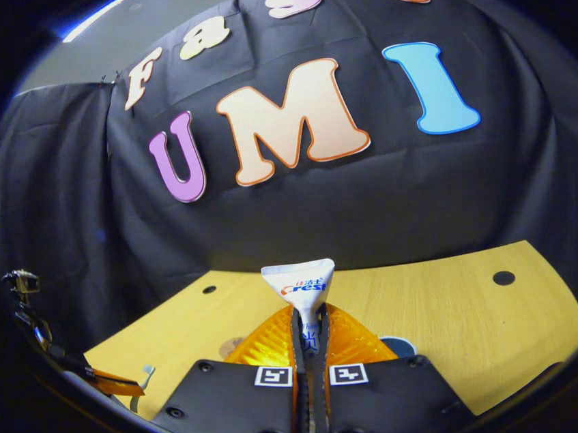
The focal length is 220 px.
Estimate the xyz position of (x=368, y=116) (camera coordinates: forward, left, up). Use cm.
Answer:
(46.2, -19.2, 27.9)

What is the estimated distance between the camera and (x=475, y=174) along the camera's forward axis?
387 millimetres

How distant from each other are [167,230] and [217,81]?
64.5 cm

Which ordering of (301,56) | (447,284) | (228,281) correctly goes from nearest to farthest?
(447,284) → (301,56) → (228,281)

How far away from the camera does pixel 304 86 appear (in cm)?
48.8

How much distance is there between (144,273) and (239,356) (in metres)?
1.098

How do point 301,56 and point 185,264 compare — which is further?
point 185,264

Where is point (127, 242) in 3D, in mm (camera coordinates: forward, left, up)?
(855, 795, -146)

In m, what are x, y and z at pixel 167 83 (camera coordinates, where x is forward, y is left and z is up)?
(0.602, 0.492, 0.577)

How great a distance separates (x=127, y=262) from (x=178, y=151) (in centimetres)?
69.0

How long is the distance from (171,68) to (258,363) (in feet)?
3.309

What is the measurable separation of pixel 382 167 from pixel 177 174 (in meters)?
0.643

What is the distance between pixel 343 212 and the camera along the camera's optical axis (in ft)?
1.828

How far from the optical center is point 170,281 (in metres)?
0.833

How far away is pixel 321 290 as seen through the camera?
122 mm

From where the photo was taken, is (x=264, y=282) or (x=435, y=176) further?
(x=264, y=282)

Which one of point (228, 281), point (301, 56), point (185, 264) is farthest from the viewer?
point (185, 264)

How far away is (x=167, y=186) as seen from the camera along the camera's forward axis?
69.8 centimetres

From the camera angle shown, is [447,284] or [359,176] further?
[359,176]

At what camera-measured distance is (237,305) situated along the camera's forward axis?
525 mm

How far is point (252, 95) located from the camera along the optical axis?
1.757 feet

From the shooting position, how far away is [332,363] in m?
0.070

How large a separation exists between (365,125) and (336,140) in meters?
0.084
